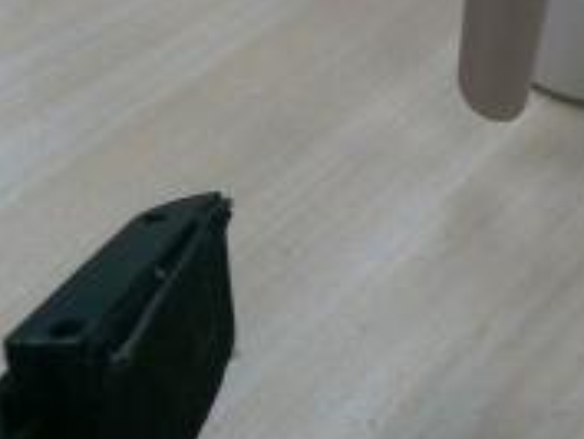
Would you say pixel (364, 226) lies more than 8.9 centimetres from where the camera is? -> Yes
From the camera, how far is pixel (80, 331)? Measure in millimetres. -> 70
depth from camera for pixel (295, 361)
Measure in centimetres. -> 15.8
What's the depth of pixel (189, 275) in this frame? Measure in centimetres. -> 8.8
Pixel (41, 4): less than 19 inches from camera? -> Yes
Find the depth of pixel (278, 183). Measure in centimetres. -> 18.6
